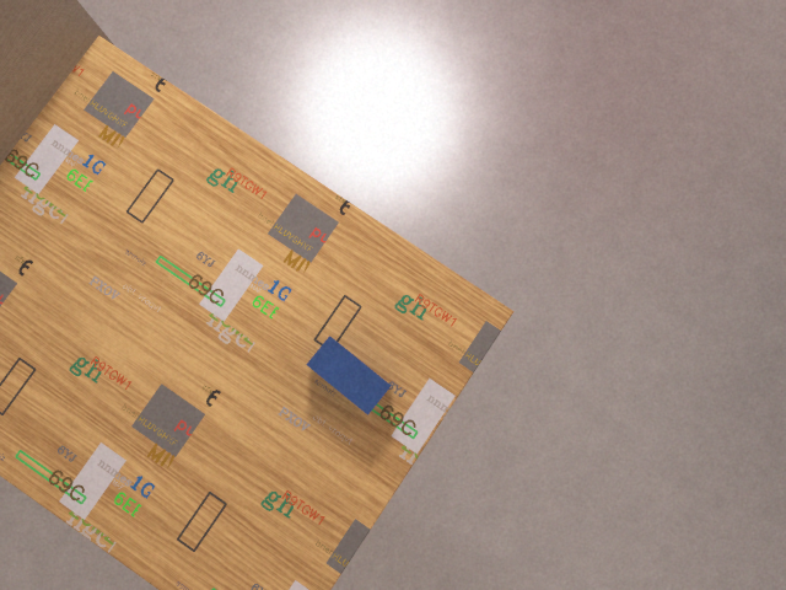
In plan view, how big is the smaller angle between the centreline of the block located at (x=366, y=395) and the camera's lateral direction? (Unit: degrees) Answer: 39°
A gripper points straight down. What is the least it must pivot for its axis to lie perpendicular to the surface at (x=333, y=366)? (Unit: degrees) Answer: 0°
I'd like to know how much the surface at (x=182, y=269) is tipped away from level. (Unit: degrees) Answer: 0°
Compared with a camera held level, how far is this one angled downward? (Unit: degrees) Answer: 83°
